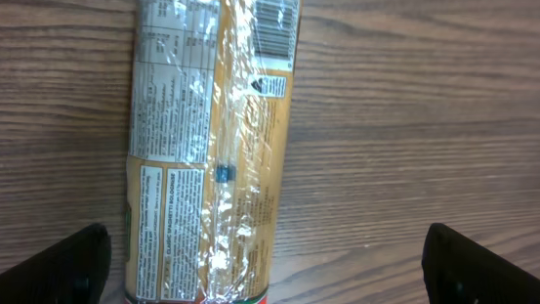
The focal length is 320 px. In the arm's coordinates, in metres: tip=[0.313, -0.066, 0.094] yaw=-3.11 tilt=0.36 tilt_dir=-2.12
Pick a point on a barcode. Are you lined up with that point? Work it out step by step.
Barcode: at (275, 24)
Spot straight below the gripper: (231, 171)
Error right in the picture ≈ 0.023 m
Error up in the picture ≈ 0.074 m
Picture right, in the arm's axes = (cos(yaw), sin(yaw)) = (cos(-3.11), sin(-3.11)) = (-1.000, -0.032)
Picture up, in the arm's axes = (-sin(yaw), cos(yaw)) = (0.032, -1.000)
Move = error right * picture right + error up * picture up = 0.023 * (-1.000, -0.032) + 0.074 * (0.032, -1.000) = (-0.021, -0.075) m
Goal = tip + move = (0.313, -0.066) + (-0.021, -0.075) = (0.292, -0.141) m
Length of the move = sqrt((-0.021)^2 + (-0.075)^2) = 0.078 m
Lined up (within 0.02 m)? 0.078 >= 0.02, so no
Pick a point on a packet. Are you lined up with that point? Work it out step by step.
Packet: at (207, 128)
Spot straight below the gripper: (231, 171)
Error right in the picture ≈ -0.012 m
Error up in the picture ≈ 0.022 m
Picture right, in the arm's axes = (cos(yaw), sin(yaw)) = (cos(-3.11), sin(-3.11)) = (-1.000, -0.032)
Picture up, in the arm's axes = (-sin(yaw), cos(yaw)) = (0.032, -1.000)
Move = error right * picture right + error up * picture up = -0.012 * (-1.000, -0.032) + 0.022 * (0.032, -1.000) = (0.013, -0.022) m
Goal = tip + move = (0.313, -0.066) + (0.013, -0.022) = (0.326, -0.088) m
Length of the move = sqrt(0.013^2 + (-0.022)^2) = 0.026 m
Lined up (within 0.02 m)? 0.026 >= 0.02, so no
